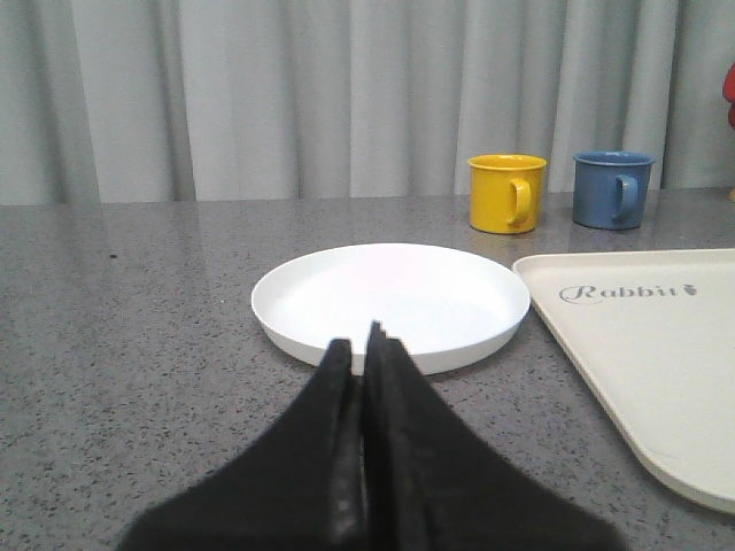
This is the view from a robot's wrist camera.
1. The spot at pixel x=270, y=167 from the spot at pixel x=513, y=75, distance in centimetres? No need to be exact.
32
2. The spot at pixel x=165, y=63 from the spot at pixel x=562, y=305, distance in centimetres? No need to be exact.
54
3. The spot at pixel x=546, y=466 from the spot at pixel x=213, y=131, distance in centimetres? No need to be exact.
57
